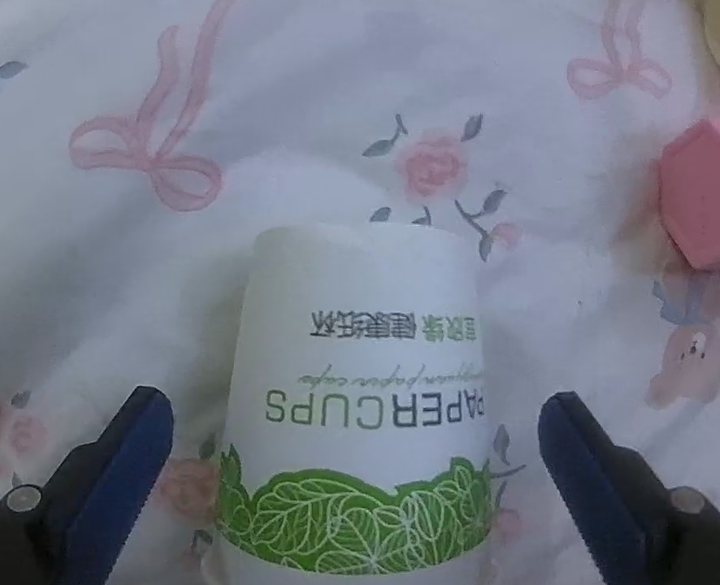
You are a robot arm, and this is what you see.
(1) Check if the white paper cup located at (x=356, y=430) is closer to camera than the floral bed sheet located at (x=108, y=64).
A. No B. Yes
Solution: B
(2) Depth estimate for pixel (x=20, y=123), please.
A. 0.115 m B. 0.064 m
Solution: A
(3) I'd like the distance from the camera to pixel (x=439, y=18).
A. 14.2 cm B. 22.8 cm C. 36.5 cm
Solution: A
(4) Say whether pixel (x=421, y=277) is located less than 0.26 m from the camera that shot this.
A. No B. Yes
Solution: B
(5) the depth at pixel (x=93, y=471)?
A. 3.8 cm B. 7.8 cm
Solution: B
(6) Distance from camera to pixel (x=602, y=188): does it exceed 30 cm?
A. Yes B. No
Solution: B
